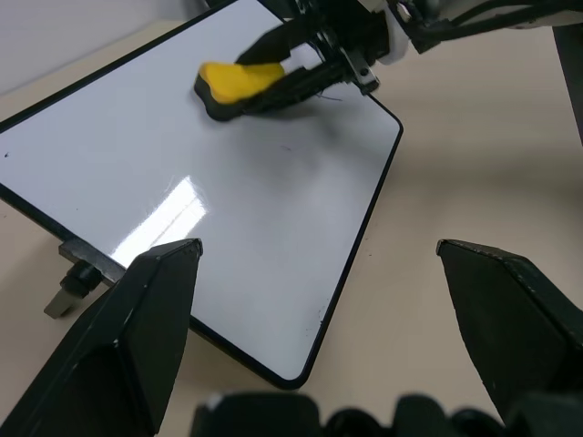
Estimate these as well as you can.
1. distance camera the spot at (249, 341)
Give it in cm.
17.4 centimeters
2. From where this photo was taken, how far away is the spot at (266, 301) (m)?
0.189 meters
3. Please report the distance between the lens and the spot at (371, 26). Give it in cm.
22.6 centimeters
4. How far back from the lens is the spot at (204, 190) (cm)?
19.8 centimeters
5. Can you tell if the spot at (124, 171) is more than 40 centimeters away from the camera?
nope
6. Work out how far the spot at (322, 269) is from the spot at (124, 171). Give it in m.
0.121 meters
